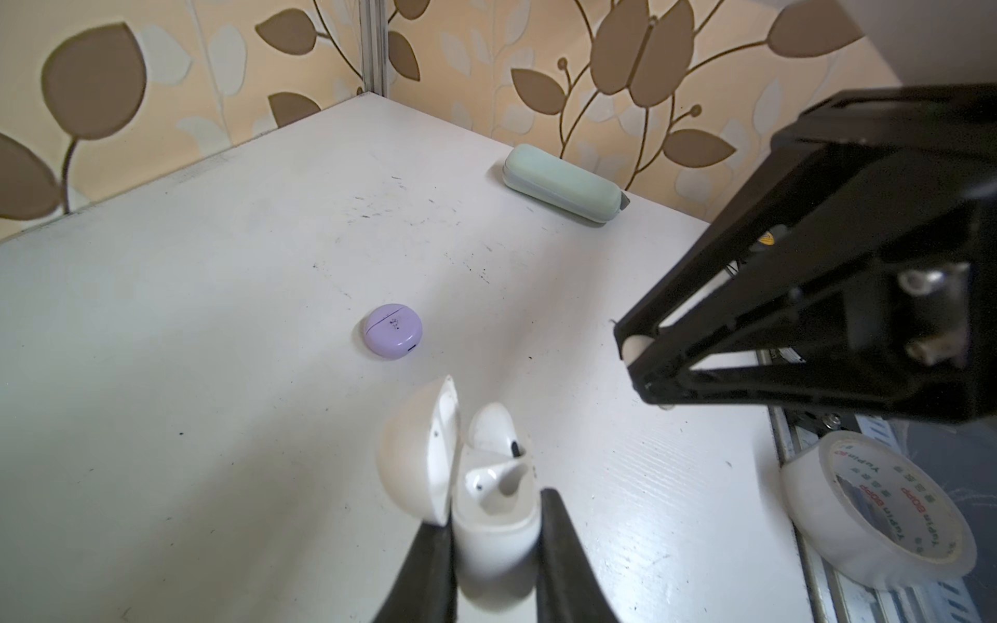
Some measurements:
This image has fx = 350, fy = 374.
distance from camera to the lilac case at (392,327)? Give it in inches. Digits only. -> 11.8
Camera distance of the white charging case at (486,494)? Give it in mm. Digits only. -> 83
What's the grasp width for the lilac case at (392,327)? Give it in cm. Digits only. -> 4.8
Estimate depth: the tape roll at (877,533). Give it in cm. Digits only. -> 23.7
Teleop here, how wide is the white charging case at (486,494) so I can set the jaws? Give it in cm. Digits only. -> 4.5
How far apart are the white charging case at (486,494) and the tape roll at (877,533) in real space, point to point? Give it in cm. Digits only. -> 32.2
